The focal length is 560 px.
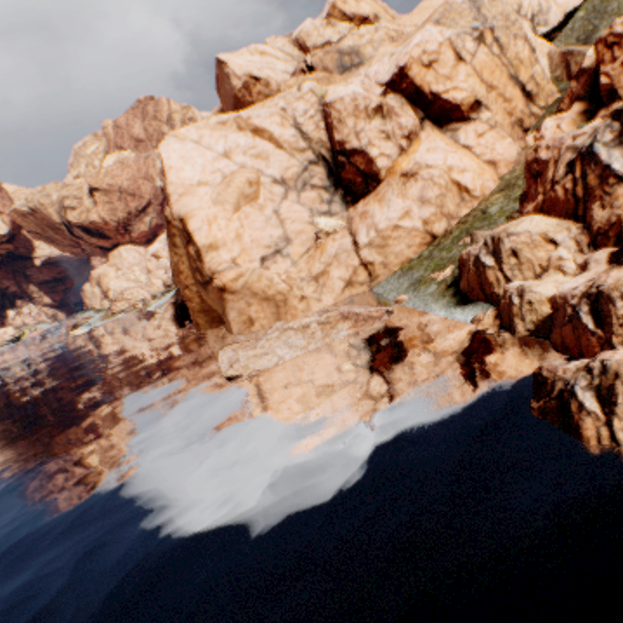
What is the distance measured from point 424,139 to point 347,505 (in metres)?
47.6

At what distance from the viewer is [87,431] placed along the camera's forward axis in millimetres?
41086

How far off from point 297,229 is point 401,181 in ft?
39.4

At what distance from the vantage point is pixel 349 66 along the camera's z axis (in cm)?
6863

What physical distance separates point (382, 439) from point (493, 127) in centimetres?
4621

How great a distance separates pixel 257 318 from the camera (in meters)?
53.3

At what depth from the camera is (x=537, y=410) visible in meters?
19.7

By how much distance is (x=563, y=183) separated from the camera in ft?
103

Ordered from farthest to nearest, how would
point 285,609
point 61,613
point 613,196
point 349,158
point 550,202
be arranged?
point 349,158, point 550,202, point 613,196, point 61,613, point 285,609

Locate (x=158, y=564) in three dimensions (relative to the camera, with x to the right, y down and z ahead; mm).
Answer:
(-5472, 9196, 20057)

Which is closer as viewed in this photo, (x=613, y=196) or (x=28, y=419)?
(x=613, y=196)

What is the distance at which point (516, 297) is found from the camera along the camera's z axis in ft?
93.0

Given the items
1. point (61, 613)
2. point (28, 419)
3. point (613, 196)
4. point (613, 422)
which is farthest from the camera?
point (28, 419)

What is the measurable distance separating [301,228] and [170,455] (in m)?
35.3

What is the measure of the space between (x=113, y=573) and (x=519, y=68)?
62354 mm

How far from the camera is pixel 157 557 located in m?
20.6

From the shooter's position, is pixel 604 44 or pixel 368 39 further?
pixel 368 39

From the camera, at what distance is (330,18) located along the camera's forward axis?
272ft

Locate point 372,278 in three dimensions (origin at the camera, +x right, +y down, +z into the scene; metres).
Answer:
(5.84, -2.93, 52.52)

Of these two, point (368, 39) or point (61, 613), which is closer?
point (61, 613)

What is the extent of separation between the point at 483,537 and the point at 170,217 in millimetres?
50896

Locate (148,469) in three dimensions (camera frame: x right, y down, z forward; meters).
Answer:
(-8.33, 8.30, 29.51)

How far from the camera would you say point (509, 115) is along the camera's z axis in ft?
202
